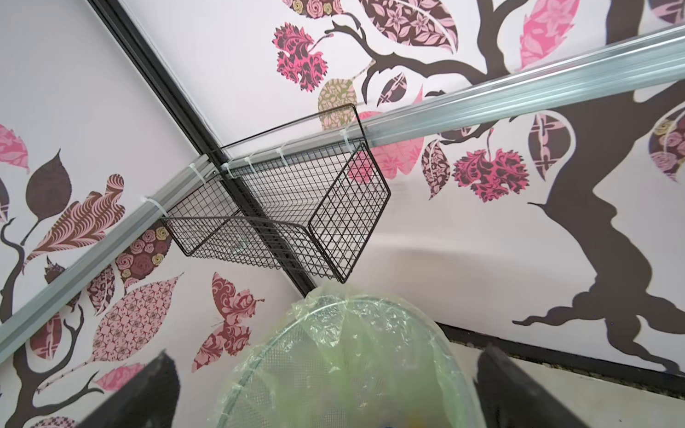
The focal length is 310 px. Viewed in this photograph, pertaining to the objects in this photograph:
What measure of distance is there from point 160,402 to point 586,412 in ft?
1.822

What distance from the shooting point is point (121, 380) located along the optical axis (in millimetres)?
510

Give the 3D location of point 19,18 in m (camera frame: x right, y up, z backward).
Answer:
(-0.465, 0.263, -0.400)

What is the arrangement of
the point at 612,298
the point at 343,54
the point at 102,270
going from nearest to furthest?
the point at 343,54 < the point at 612,298 < the point at 102,270

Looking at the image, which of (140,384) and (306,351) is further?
(306,351)

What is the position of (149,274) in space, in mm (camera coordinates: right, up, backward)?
(-345, -100, -540)

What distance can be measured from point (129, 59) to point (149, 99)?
68mm

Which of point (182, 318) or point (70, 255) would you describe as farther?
point (182, 318)

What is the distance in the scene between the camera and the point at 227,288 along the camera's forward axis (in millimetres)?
656

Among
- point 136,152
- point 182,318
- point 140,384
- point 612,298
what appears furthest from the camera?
point 182,318

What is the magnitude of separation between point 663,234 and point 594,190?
0.082m

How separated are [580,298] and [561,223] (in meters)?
0.133

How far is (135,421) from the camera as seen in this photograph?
0.249ft

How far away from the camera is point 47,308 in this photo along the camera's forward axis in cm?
41.3

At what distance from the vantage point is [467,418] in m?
0.244

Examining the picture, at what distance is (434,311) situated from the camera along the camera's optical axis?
0.643m

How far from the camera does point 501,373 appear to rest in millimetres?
89

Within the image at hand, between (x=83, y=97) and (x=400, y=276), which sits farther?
(x=400, y=276)

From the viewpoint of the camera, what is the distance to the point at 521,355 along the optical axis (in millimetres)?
539

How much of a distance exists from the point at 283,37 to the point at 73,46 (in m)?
0.355

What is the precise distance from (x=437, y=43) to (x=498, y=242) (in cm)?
28.4

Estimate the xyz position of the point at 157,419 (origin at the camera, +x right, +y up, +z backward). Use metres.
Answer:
(-0.050, -0.052, -0.085)

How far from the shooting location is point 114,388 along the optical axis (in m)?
0.503
